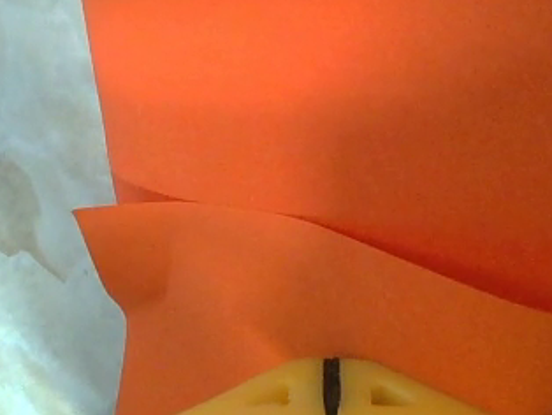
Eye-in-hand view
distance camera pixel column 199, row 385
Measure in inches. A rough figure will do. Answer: 5 in.
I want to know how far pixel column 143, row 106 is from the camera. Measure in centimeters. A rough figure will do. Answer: 11 cm.
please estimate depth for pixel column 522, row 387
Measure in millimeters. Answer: 74 mm.
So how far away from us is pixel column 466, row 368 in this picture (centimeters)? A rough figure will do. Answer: 8 cm.
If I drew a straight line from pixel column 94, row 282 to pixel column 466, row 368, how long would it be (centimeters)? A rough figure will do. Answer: 9 cm.
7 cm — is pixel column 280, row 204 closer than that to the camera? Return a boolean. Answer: False
